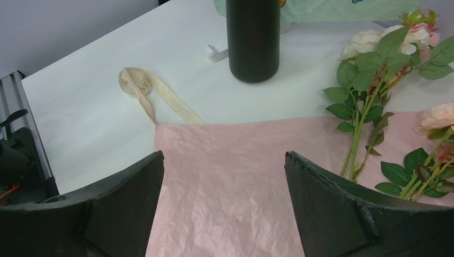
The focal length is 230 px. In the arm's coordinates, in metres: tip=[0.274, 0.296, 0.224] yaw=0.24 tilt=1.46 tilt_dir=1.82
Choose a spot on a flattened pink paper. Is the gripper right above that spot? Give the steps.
Flattened pink paper: pixel (225, 161)
Where the gripper would land: (243, 221)
Gap right in the image: about -0.025 m
Gap up in the image: about 0.094 m
Image right, in the arm's axes = (cos(yaw), sin(yaw)) = (cos(0.24), sin(0.24)) = (0.971, 0.238)
Image up, in the arm's axes = (-sin(yaw), cos(yaw)) = (-0.238, 0.971)
Move = gap right * image right + gap up * image up = -0.025 * (0.971, 0.238) + 0.094 * (-0.238, 0.971) = (-0.047, 0.085) m
Goal = tip + move = (0.274, 0.296) + (-0.047, 0.085) = (0.227, 0.381) m
Length of the move = sqrt((-0.047)^2 + 0.085^2) = 0.097 m
Lined up (within 0.02 m)? 0.097 >= 0.02, so no
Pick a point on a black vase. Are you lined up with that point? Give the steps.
Black vase: pixel (252, 37)
Where the gripper would land: (243, 221)
Gap right in the image: about 0.034 m
Gap up in the image: about 0.264 m
Image right, in the arm's axes = (cos(yaw), sin(yaw)) = (cos(0.24), sin(0.24)) = (0.971, 0.238)
Image up, in the arm's axes = (-sin(yaw), cos(yaw)) = (-0.238, 0.971)
Move = gap right * image right + gap up * image up = 0.034 * (0.971, 0.238) + 0.264 * (-0.238, 0.971) = (-0.030, 0.264) m
Goal = tip + move = (0.274, 0.296) + (-0.030, 0.264) = (0.244, 0.560) m
Length of the move = sqrt((-0.030)^2 + 0.264^2) = 0.266 m
Lined up (within 0.02 m)? 0.266 >= 0.02, so no
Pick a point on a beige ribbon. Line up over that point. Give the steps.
Beige ribbon: pixel (144, 88)
Where the gripper would land: (243, 221)
Gap right in the image: about -0.189 m
Gap up in the image: about 0.258 m
Image right, in the arm's axes = (cos(yaw), sin(yaw)) = (cos(0.24), sin(0.24)) = (0.971, 0.238)
Image up, in the arm's axes = (-sin(yaw), cos(yaw)) = (-0.238, 0.971)
Move = gap right * image right + gap up * image up = -0.189 * (0.971, 0.238) + 0.258 * (-0.238, 0.971) = (-0.245, 0.206) m
Goal = tip + move = (0.274, 0.296) + (-0.245, 0.206) = (0.029, 0.502) m
Length of the move = sqrt((-0.245)^2 + 0.206^2) = 0.320 m
Already lined up (within 0.02 m)? 0.320 >= 0.02, so no
